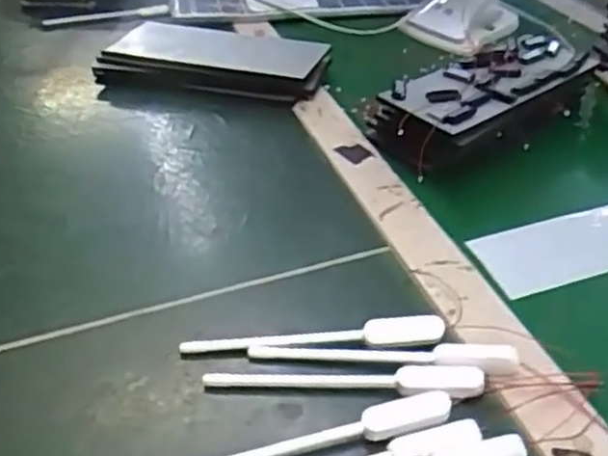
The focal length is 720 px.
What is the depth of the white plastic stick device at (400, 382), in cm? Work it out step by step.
Endpoints: (202, 382), (485, 382)
Real span ≈ 15.0 cm
Span in the image = 485 - 202 = 283 px
Depth = focal length × real span / span in the image = 720 × 15.0 / 283 = 38.2 cm
